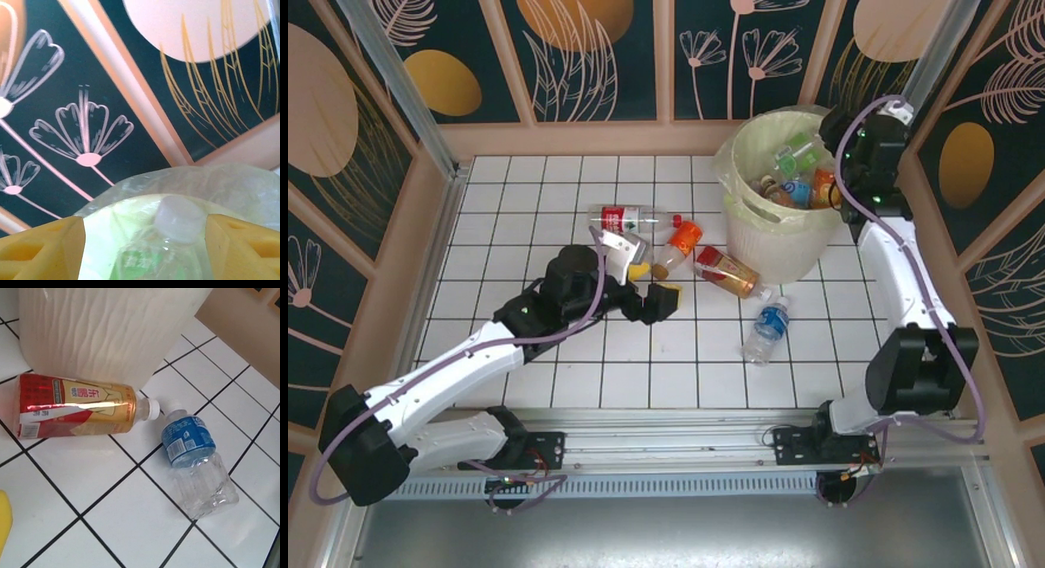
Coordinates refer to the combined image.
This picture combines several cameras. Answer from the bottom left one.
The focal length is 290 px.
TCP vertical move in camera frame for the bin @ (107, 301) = Up.
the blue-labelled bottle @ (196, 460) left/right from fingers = 0.06 meters to the right.
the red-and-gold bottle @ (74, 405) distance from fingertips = 0.25 meters.
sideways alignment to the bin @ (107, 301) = 0.04 meters to the left.
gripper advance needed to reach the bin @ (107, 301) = 0.23 meters.
